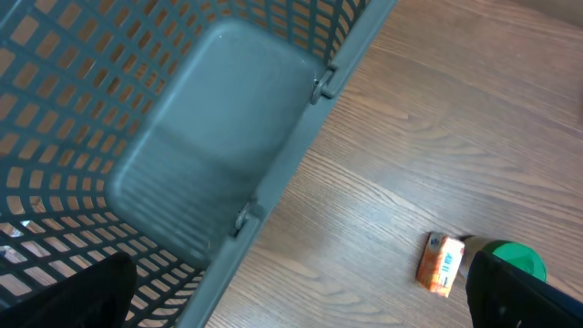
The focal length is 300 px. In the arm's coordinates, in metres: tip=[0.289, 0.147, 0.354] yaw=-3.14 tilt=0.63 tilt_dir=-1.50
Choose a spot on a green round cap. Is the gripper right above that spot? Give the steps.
Green round cap: at (513, 251)
Spot straight below the gripper: (303, 228)
Gap right in the picture ≈ 0.251 m
Gap up in the picture ≈ -0.023 m
Picture right, in the arm's axes = (cos(yaw), sin(yaw)) = (cos(-3.14), sin(-3.14)) = (-1.000, -0.002)
Picture up, in the arm's axes = (-sin(yaw), cos(yaw)) = (0.002, -1.000)
Move = gap right × picture right + gap up × picture up = 0.251 × (-1.000, -0.002) + (-0.023) × (0.002, -1.000) = (-0.251, 0.022) m
New position = tip + move = (0.289, 0.147) + (-0.251, 0.022) = (0.038, 0.169) m
Distance to move = √((-0.251)² + 0.022²) = 0.252 m
Lined up (within 0.02 m)? 0.252 ≥ 0.02, so no
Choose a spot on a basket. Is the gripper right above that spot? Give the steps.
Basket: at (168, 96)
Spot straight below the gripper: (303, 228)
Gap right in the picture ≈ -0.215 m
Gap up in the picture ≈ 0.203 m
Picture right, in the arm's axes = (cos(yaw), sin(yaw)) = (cos(-3.14), sin(-3.14)) = (-1.000, -0.002)
Picture up, in the arm's axes = (-sin(yaw), cos(yaw)) = (0.002, -1.000)
Move = gap right × picture right + gap up × picture up = -0.215 × (-1.000, -0.002) + 0.203 × (0.002, -1.000) = (0.215, -0.203) m
New position = tip + move = (0.289, 0.147) + (0.215, -0.203) = (0.504, -0.056) m
Distance to move = √(0.215² + (-0.203)²) = 0.296 m
Lined up (within 0.02 m)? 0.296 ≥ 0.02, so no
